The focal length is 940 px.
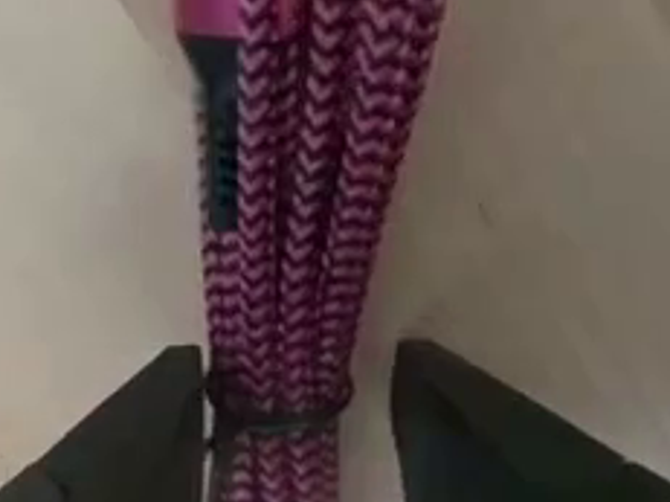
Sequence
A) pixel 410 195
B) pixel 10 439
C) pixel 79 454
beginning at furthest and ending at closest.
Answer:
pixel 10 439 → pixel 410 195 → pixel 79 454

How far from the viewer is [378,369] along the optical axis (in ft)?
0.353

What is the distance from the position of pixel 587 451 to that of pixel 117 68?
0.060 metres

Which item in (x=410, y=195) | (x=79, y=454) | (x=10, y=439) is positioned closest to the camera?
(x=79, y=454)

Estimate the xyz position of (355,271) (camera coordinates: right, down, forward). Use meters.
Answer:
(0.002, 0.002, 0.095)

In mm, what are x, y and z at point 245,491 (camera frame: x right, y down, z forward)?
(-10, 27, 106)

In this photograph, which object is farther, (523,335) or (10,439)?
(10,439)

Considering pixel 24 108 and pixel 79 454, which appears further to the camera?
pixel 24 108

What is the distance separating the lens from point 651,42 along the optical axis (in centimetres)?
8.7

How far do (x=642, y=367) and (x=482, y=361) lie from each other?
0.052ft

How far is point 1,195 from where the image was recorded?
0.110 metres

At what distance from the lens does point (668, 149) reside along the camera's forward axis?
3.55 inches

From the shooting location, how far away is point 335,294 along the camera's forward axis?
96 millimetres

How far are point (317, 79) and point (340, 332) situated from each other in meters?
0.027

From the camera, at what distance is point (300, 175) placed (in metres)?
0.090

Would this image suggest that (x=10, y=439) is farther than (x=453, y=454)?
Yes

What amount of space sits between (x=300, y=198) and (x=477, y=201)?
1.8cm

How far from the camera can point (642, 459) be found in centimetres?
10.4

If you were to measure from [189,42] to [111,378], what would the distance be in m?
0.048

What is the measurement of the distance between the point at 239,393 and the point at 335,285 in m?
0.017

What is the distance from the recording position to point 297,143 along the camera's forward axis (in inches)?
3.55

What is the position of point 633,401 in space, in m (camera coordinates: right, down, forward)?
(0.030, 0.015, 0.101)

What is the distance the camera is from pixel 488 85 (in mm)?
92
